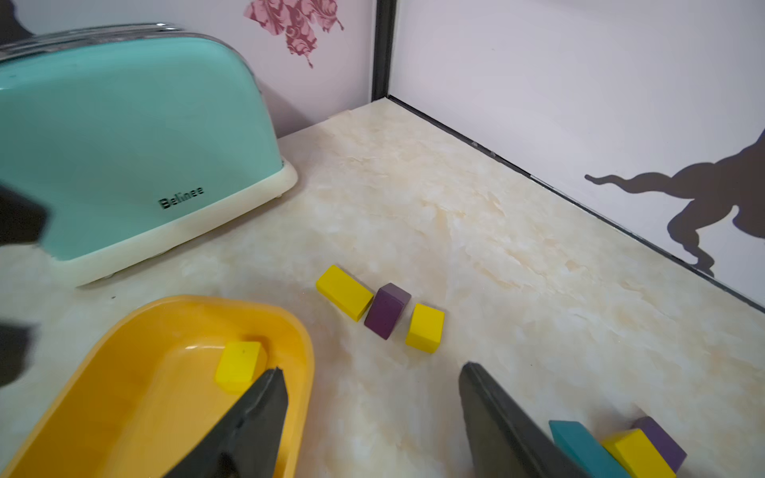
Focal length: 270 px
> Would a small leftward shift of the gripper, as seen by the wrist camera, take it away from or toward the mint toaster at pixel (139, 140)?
toward
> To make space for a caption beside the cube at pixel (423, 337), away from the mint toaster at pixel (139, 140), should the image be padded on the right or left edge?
right
